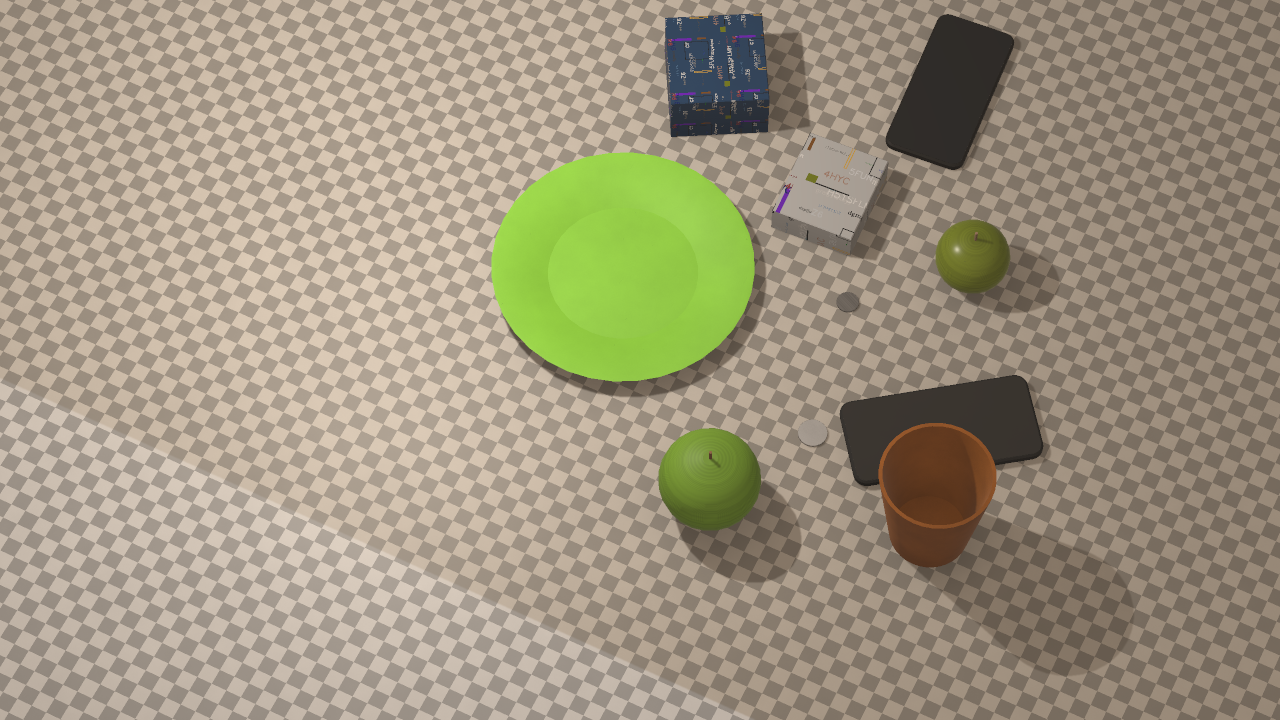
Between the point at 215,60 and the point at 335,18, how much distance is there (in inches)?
4.35

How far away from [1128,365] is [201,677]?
0.796 meters

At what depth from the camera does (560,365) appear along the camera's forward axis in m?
2.923

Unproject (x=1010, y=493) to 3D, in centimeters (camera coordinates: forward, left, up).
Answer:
(288.5, -29.9, -10.8)

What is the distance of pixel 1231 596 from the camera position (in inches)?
111.88

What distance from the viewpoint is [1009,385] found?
2.922 metres

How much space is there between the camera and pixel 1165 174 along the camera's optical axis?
3.026 metres

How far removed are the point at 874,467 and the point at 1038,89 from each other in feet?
1.299

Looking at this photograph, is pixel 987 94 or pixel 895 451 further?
pixel 987 94

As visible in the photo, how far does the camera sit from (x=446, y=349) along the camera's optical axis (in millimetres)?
2949

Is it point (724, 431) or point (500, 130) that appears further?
point (500, 130)

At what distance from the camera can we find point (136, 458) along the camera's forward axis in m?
2.902

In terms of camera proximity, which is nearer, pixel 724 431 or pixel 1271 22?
pixel 724 431

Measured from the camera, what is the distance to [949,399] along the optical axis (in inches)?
114.81

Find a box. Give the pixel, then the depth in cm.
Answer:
(716, 75), 301.0 cm

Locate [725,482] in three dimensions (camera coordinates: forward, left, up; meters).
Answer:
(2.812, -0.067, -0.096)

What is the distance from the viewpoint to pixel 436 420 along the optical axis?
2.918 meters

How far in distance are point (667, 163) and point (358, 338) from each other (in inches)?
11.86
